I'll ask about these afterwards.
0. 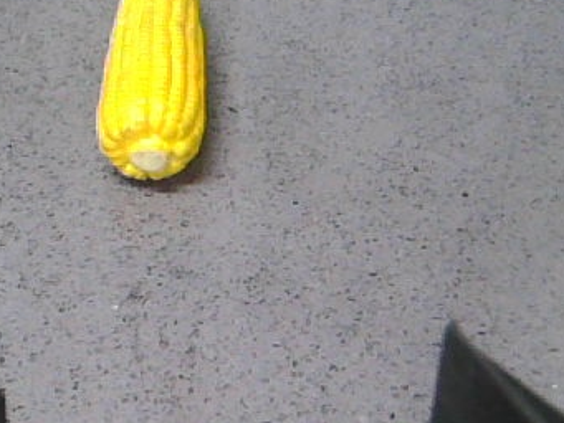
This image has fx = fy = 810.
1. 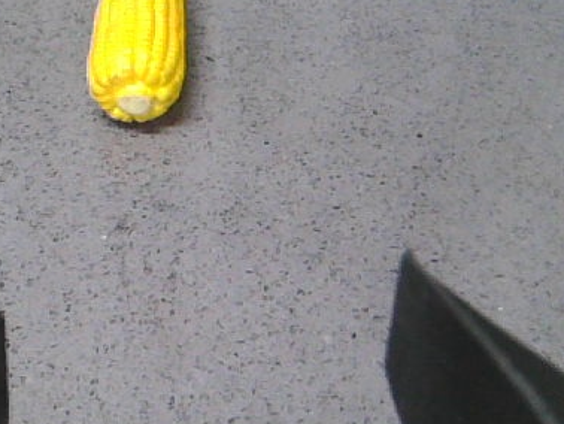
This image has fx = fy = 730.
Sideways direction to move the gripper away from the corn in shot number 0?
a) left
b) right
b
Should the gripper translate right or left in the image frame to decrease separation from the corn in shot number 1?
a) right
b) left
b
